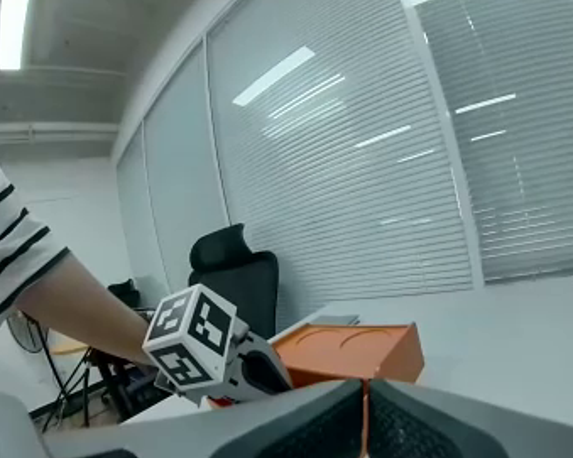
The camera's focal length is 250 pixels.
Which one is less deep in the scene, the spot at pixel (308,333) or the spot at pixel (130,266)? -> spot at pixel (308,333)
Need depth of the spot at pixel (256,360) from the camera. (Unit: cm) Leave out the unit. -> 32.7
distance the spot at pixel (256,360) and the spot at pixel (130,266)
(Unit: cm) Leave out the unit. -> 306.1
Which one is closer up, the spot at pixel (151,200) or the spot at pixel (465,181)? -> spot at pixel (465,181)
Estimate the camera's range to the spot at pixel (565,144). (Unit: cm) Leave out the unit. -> 40.2
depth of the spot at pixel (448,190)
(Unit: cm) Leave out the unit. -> 64.2
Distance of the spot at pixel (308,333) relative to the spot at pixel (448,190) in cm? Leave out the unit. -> 56.4
